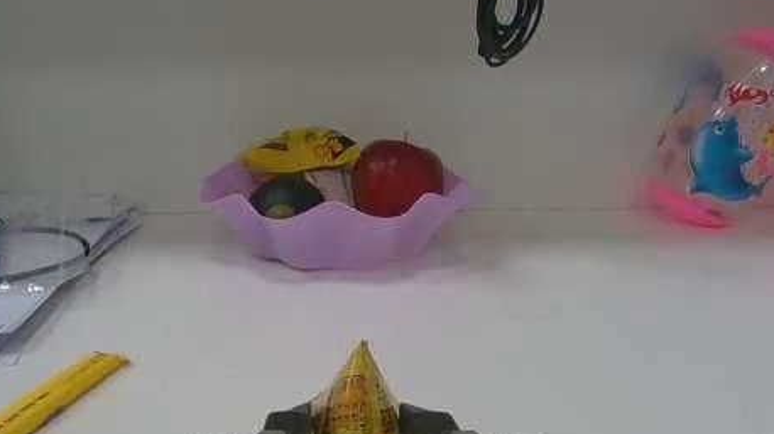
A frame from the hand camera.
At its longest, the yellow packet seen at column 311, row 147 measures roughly 9.3 cm.
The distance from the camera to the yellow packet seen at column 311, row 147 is 54.2 cm.
